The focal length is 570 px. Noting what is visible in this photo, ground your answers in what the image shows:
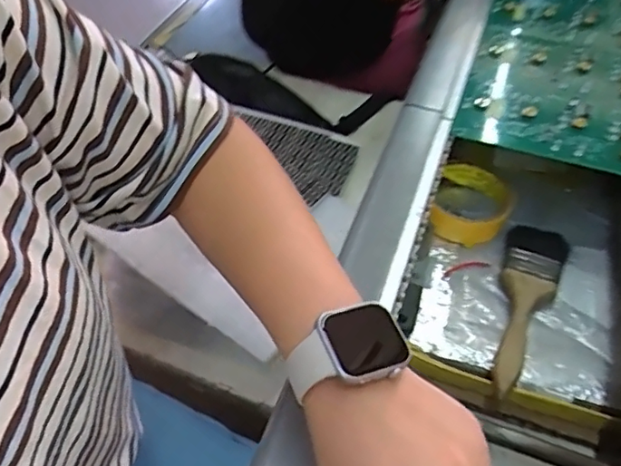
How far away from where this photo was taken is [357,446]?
0.825 ft

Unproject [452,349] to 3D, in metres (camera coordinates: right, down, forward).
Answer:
(0.117, 0.096, 0.478)

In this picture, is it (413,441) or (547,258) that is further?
(547,258)

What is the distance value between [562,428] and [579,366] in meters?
0.053

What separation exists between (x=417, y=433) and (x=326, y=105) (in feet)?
2.193

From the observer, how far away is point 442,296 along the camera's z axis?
516 millimetres

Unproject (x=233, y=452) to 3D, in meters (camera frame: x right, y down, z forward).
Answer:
(-0.066, 0.187, 0.481)

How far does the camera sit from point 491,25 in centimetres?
64.1

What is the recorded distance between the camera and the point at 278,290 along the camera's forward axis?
0.325 metres

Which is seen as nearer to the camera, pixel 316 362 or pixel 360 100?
pixel 316 362

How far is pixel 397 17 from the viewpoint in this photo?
2.866 feet

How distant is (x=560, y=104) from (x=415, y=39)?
343 millimetres

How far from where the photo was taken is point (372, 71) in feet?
3.130

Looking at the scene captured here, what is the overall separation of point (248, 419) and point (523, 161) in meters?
0.395

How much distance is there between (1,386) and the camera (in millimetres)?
231

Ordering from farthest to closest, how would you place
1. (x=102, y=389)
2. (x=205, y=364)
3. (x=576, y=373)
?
(x=205, y=364) > (x=576, y=373) > (x=102, y=389)

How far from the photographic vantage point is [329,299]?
11.77 inches

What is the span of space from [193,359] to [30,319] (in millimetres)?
369

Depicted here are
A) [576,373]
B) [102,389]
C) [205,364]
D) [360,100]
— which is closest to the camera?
[102,389]

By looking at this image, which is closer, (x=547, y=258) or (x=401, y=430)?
(x=401, y=430)

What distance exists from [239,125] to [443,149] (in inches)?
8.26

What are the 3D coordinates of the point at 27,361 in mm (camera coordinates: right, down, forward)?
(-125, 57, 244)

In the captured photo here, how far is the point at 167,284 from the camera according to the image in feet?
1.670
